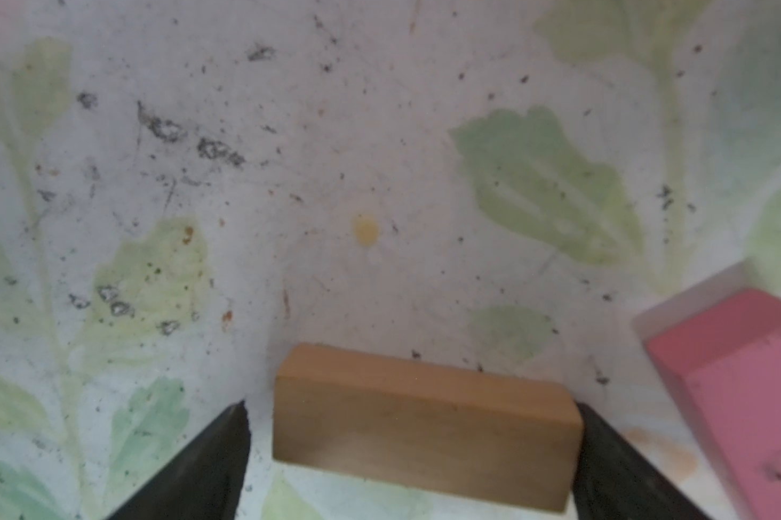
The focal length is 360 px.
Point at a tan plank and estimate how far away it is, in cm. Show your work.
Position in the image: (424, 429)
Edges: (273, 402), (578, 452)
Apparent span = sqrt((578 - 273)^2 + (452 - 402)^2) = 309 px
Real span ≈ 7.4 cm
Depth = focal length * real span / apparent span = 360 * 7.4 / 309 = 8.6 cm
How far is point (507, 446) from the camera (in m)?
0.09
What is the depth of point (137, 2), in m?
0.09
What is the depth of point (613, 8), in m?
0.08
